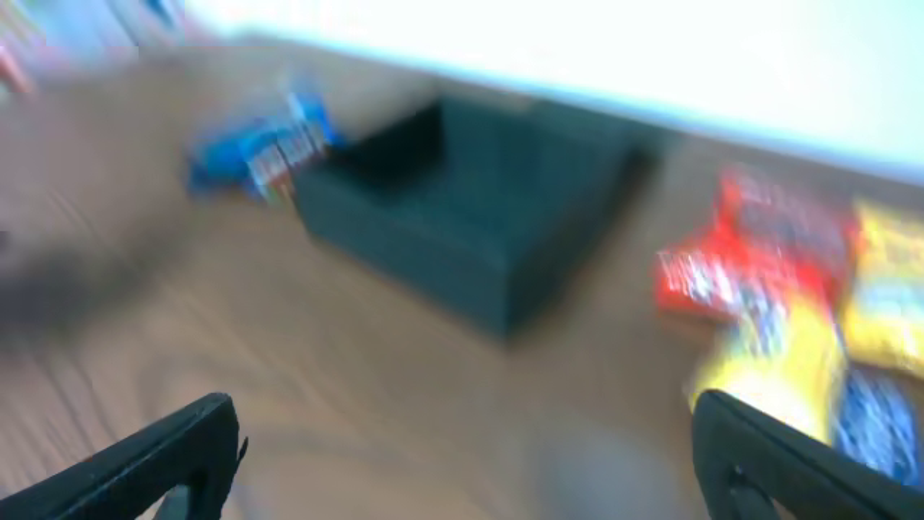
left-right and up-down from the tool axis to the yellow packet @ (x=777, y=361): 16 centimetres to the right, 7 centimetres down.
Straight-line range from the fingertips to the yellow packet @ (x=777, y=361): 21 centimetres.
